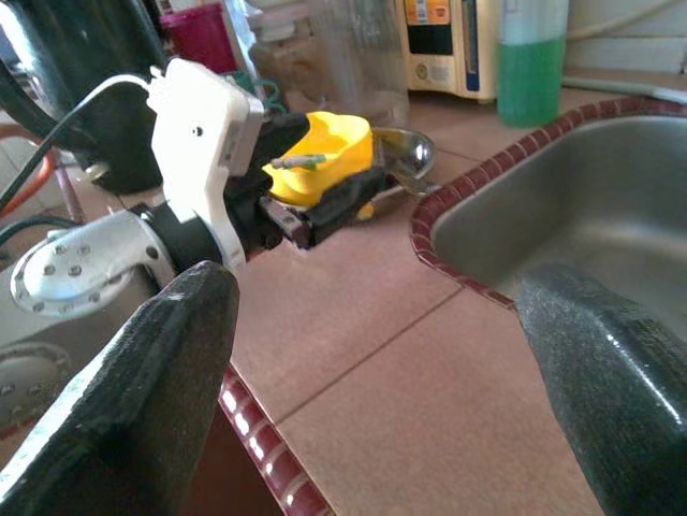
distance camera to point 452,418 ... 19.8 centimeters.
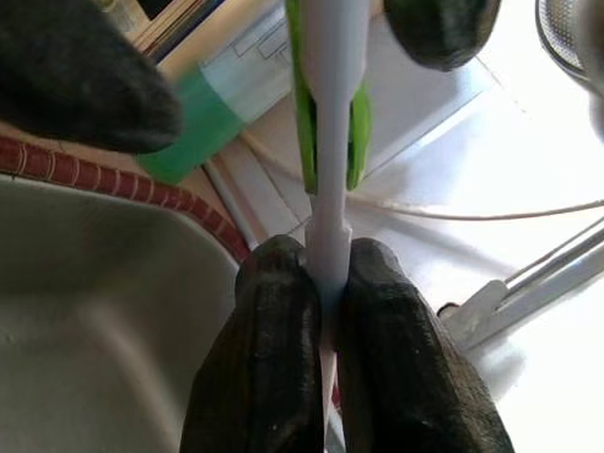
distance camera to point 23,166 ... 25.0 centimeters.
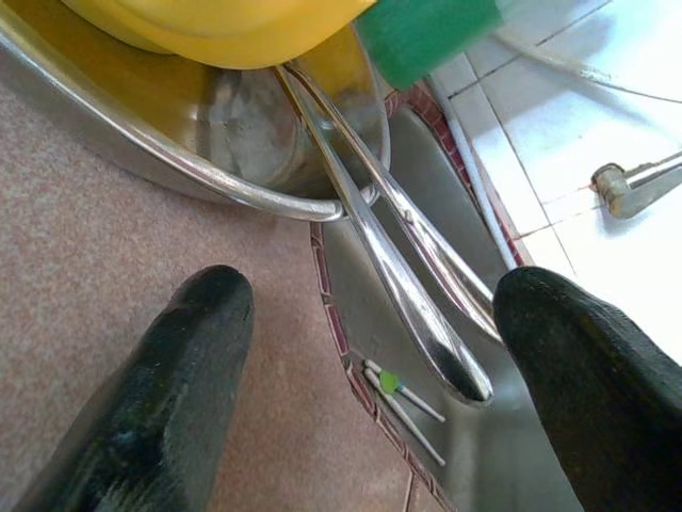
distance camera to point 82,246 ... 8.7 centimeters.
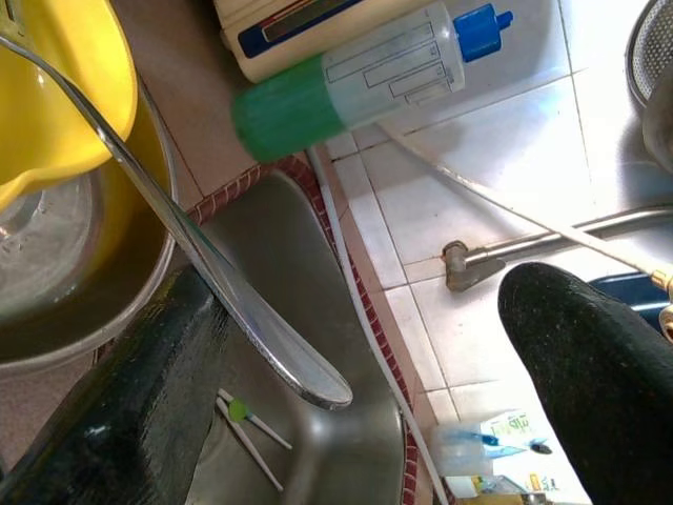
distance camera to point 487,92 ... 44.5 centimeters.
